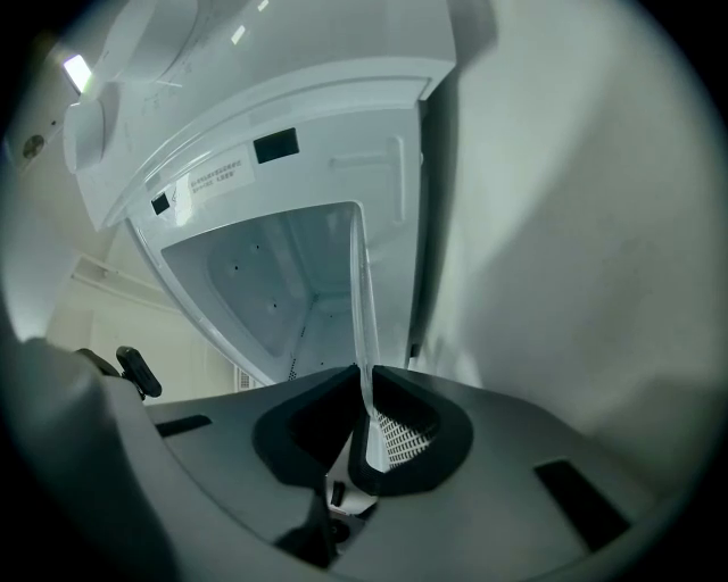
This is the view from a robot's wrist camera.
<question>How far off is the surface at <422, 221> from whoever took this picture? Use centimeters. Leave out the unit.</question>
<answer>9.4</answer>
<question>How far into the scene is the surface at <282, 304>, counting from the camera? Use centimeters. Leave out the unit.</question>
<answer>33.4</answer>
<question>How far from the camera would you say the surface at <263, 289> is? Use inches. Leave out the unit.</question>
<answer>10.9</answer>
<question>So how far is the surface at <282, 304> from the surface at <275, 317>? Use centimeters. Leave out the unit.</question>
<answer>3.9</answer>
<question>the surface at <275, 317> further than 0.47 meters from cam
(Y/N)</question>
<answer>N.</answer>
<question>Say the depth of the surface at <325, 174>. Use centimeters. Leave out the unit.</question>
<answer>7.0</answer>
